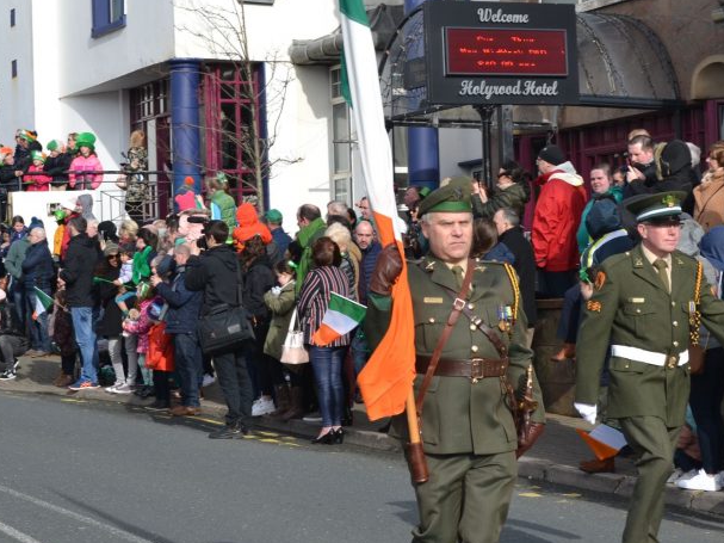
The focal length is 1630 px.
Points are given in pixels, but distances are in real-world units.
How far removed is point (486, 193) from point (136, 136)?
14.7 m

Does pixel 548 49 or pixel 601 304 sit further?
pixel 548 49

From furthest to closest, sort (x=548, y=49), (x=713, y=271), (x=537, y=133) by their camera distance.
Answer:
(x=537, y=133), (x=548, y=49), (x=713, y=271)

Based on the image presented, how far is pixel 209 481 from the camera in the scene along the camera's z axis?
11930 millimetres

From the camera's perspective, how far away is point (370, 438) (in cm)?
1434

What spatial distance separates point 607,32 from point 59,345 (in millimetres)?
7638

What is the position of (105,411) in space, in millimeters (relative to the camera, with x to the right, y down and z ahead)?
(-2742, 1492, 17437)

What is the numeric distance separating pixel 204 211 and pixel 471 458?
11285mm

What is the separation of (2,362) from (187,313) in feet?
23.7

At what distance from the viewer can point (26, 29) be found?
3304cm

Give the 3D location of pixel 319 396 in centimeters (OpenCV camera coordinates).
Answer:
(-39, 113, 1469)

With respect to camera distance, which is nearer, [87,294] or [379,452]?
[379,452]

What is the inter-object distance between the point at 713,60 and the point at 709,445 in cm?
876

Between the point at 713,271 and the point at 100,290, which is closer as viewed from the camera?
the point at 713,271

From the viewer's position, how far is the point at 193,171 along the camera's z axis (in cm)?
2812

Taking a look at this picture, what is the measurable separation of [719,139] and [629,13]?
216 cm

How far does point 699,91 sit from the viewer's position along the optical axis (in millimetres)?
18872

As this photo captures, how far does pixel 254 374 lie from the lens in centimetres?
1679

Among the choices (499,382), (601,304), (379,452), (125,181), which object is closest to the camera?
(499,382)

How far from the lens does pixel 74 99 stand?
107 ft

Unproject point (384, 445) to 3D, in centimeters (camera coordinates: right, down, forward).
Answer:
(20, 150, 1406)

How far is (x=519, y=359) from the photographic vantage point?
6.86 m

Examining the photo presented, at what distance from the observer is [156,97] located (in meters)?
30.5
